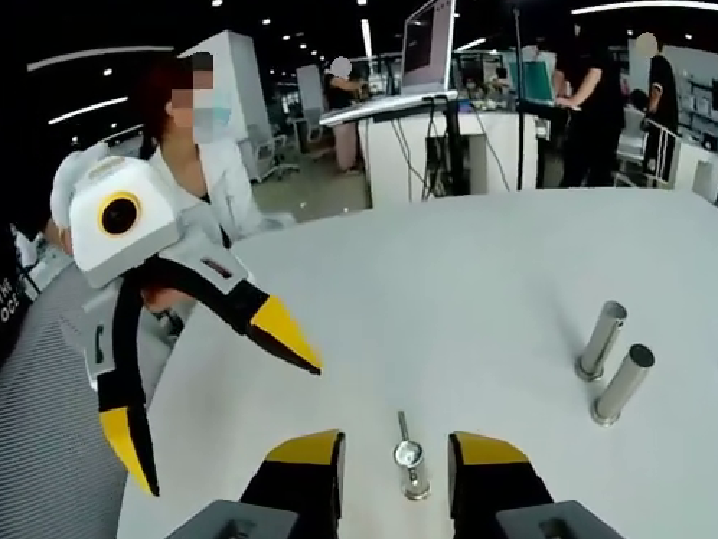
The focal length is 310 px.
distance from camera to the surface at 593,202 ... 42.1cm
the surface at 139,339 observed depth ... 28.5cm
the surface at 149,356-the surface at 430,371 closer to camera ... The surface at 430,371
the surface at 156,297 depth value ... 19.0cm
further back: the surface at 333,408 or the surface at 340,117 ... The surface at 340,117
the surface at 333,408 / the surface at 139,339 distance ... 25.4cm
